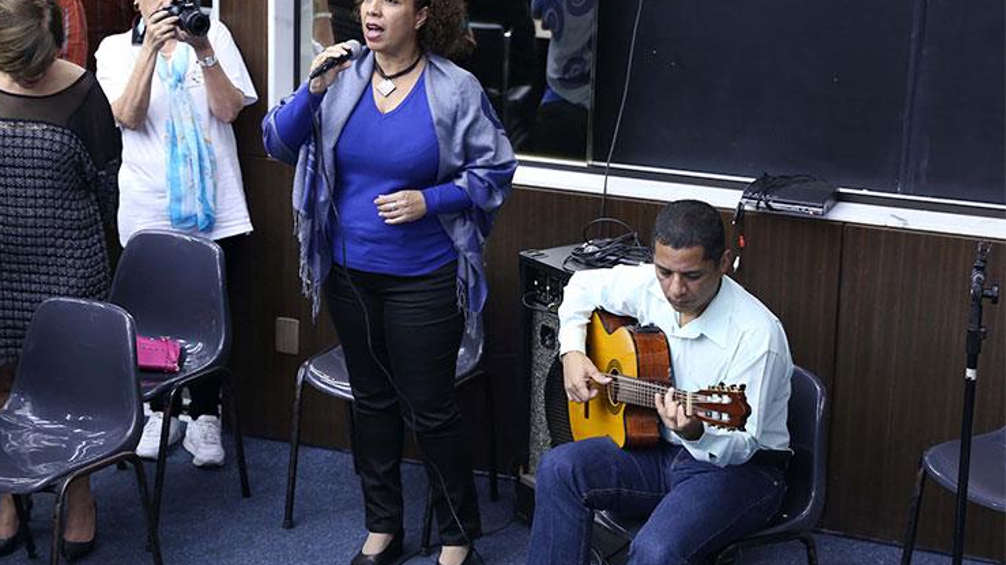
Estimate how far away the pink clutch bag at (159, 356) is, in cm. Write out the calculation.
Opposite edges: (136, 354), (183, 354)
Real size ≈ 13.4 cm
Size in the image = 183 − 136 = 47 px
Focal length ≈ 1590 px
Depth = focal length × real size ÷ size in the image = 1590 × 13.4 ÷ 47 = 453.3 cm
